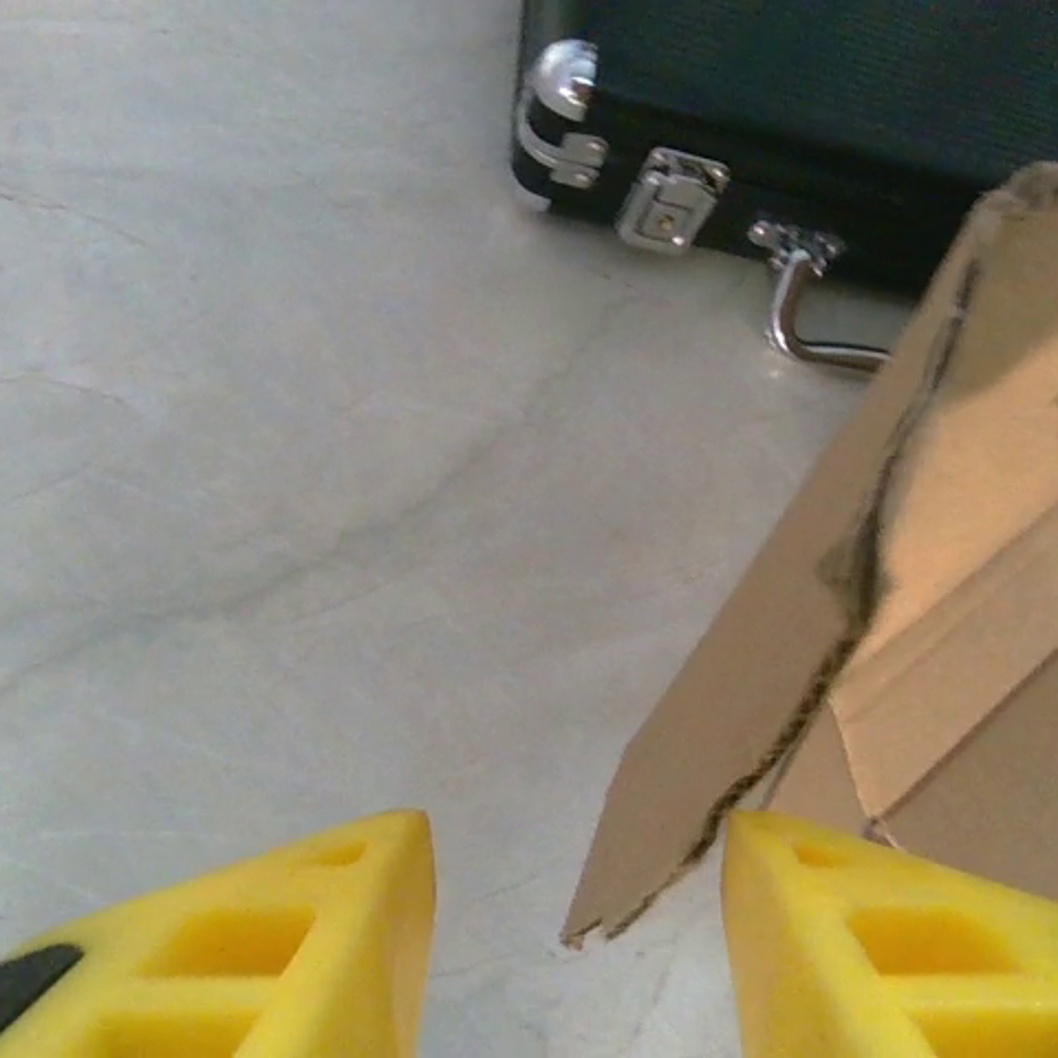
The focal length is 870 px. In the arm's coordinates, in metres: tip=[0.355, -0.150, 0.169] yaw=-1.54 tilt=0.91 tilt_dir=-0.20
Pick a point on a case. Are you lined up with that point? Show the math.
Case: pixel (785, 131)
Spot straight below the gripper: (412, 895)
Offset right in the picture ≈ 0.091 m
Offset up in the picture ≈ 0.218 m
Picture right, in the arm's axes = (cos(yaw), sin(yaw)) = (cos(-1.54), sin(-1.54)) = (0.031, -1.000)
Picture up, in the arm's axes = (-sin(yaw), cos(yaw)) = (1.000, 0.031)
Move = offset right · picture right + offset up · picture up = 0.091 · (0.031, -1.000) + 0.218 · (1.000, 0.031) = (0.221, -0.084) m
Goal = tip + move = (0.355, -0.150) + (0.221, -0.084) = (0.576, -0.234) m
Distance to move = √(0.221² + (-0.084)²) = 0.236 m
Lined up (within 0.02 m)? 0.236 ≥ 0.02, so no
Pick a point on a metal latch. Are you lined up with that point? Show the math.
Metal latch: pixel (671, 199)
Spot straight below the gripper: (412, 895)
Offset right in the picture ≈ 0.062 m
Offset up in the picture ≈ 0.209 m
Picture right, in the arm's axes = (cos(yaw), sin(yaw)) = (cos(-1.54), sin(-1.54)) = (0.031, -1.000)
Picture up, in the arm's axes = (-sin(yaw), cos(yaw)) = (1.000, 0.031)
Move = offset right · picture right + offset up · picture up = 0.062 · (0.031, -1.000) + 0.209 · (1.000, 0.031) = (0.211, -0.056) m
Goal = tip + move = (0.355, -0.150) + (0.211, -0.056) = (0.566, -0.206) m
Distance to move = √(0.211² + (-0.056)²) = 0.218 m
Lined up (within 0.02 m)? 0.218 ≥ 0.02, so no
